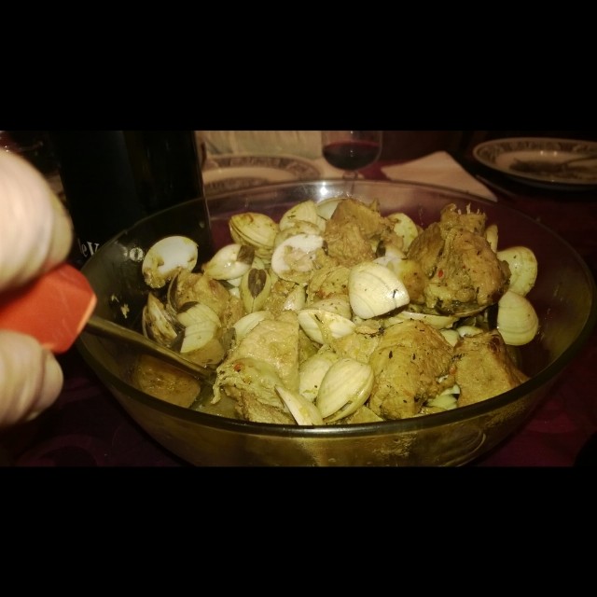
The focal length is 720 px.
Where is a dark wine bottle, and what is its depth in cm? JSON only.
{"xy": [123, 179], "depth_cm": 43.9}
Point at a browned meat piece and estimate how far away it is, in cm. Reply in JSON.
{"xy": [459, 265], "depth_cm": 39.5}
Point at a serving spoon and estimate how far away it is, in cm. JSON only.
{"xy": [144, 345], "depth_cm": 34.5}
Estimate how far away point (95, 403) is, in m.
0.420
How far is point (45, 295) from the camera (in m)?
0.261
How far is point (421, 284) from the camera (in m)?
0.403
